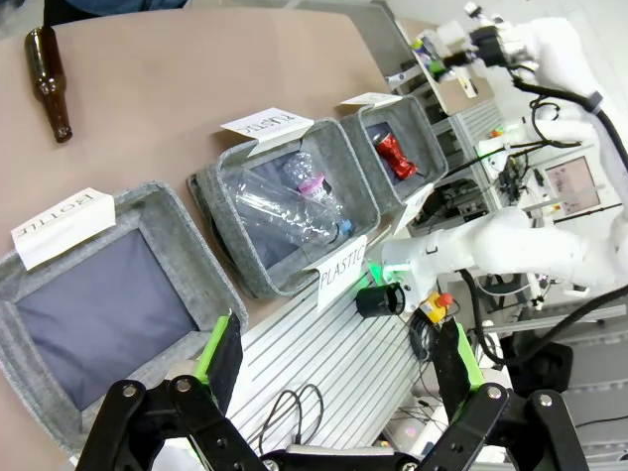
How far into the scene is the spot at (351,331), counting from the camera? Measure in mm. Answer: Approx. 673 millimeters
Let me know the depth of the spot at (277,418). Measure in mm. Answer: Approx. 510 millimeters
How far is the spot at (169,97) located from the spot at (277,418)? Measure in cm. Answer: Approx. 52 centimeters
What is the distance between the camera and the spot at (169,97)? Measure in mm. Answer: Approx. 477 millimeters
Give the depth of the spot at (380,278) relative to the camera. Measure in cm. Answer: Approx. 75 centimeters
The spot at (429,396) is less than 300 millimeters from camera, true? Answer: No
